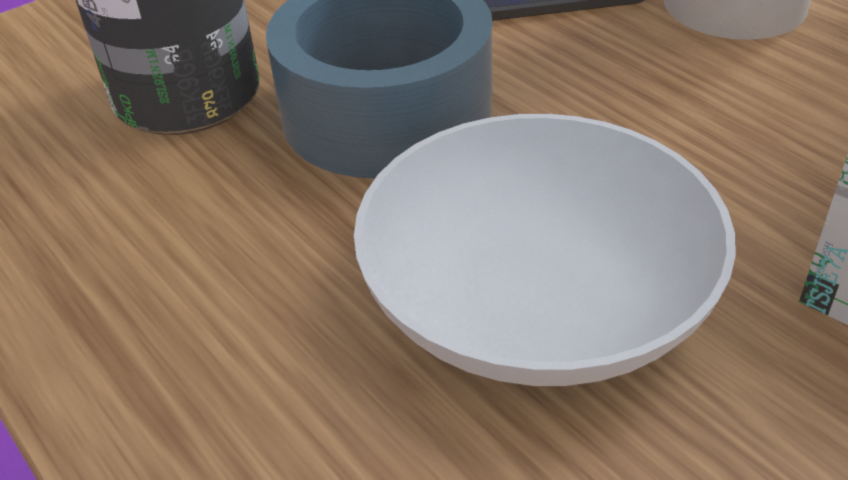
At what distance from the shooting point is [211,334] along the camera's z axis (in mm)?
349

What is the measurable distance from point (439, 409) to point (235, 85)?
0.662ft

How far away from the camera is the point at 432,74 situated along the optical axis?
38.5 cm

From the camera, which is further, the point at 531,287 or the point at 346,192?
the point at 346,192

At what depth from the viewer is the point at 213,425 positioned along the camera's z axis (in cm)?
31.9

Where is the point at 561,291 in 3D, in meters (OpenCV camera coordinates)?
(0.052, 0.019, 0.351)

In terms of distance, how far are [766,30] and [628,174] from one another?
6.47 inches

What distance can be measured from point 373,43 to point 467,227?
5.37 inches

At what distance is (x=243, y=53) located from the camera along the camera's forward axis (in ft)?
1.44

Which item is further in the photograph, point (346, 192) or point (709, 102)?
point (709, 102)

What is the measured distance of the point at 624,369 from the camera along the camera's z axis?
0.954 ft

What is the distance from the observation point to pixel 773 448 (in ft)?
0.99

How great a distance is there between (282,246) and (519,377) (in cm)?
13.4

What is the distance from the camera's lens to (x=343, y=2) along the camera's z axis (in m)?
0.45

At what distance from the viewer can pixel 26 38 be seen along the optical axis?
0.52 metres

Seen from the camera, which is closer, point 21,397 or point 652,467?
point 652,467

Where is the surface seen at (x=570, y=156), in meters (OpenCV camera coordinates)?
(0.060, -0.034, 0.382)

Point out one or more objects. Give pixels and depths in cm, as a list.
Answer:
- bowl (544, 248): 36.9 cm
